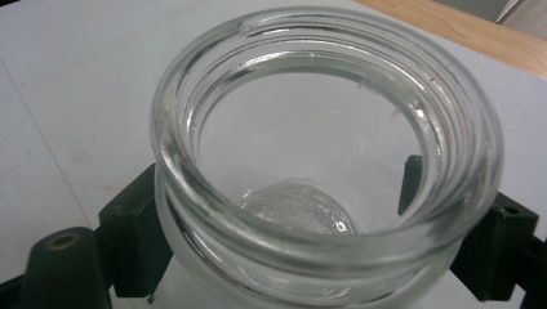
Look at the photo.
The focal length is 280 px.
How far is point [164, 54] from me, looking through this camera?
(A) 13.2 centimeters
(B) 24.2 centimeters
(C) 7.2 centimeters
B
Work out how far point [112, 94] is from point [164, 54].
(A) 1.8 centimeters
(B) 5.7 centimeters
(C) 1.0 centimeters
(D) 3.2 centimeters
B
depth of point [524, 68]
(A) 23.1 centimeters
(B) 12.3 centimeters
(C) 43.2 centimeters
A
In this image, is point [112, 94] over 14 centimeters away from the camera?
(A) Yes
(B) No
A
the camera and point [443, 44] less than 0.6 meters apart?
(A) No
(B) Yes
B
